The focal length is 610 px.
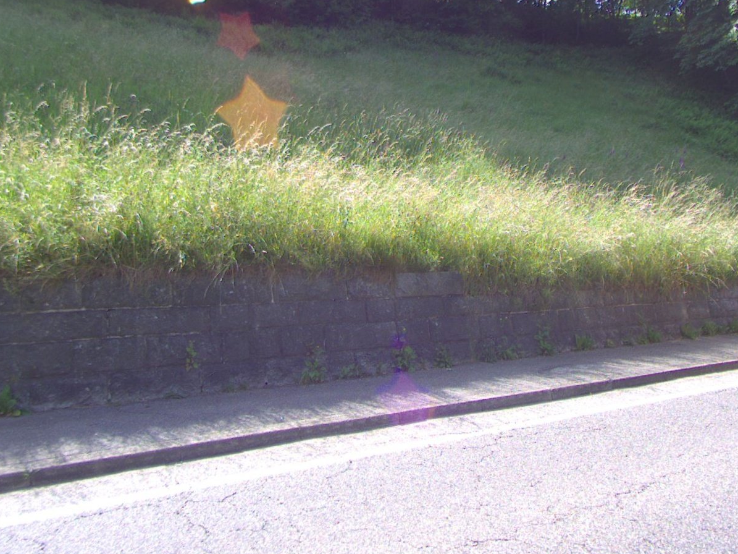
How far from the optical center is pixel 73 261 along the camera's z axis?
18.9 ft

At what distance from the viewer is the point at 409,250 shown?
8.05 m

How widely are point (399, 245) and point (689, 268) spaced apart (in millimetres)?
6029

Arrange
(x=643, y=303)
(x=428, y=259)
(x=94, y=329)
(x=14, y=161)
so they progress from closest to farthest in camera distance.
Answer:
1. (x=94, y=329)
2. (x=14, y=161)
3. (x=428, y=259)
4. (x=643, y=303)

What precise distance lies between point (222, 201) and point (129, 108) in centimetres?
640

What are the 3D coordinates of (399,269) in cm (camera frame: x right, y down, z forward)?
(39, -9, 781)

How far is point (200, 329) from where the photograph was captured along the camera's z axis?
6359 millimetres

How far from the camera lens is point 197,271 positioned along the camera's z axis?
21.1 feet

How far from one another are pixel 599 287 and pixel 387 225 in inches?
152

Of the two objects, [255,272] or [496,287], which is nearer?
[255,272]

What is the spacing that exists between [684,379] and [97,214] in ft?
22.6

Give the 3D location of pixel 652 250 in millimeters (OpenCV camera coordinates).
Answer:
(4995, -464, 10844)

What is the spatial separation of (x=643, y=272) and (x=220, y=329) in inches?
288

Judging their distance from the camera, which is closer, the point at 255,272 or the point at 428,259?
the point at 255,272

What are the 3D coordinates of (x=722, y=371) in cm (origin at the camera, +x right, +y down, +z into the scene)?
(444, 114, 782)

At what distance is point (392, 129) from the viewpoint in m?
16.0

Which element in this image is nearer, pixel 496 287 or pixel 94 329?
pixel 94 329

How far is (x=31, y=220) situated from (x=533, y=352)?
6389 mm

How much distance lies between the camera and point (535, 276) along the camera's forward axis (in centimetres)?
901

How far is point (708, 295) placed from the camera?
34.0ft

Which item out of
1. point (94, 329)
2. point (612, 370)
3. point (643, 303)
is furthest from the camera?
point (643, 303)

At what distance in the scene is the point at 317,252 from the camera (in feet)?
23.9

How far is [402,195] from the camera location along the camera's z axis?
8.96 m
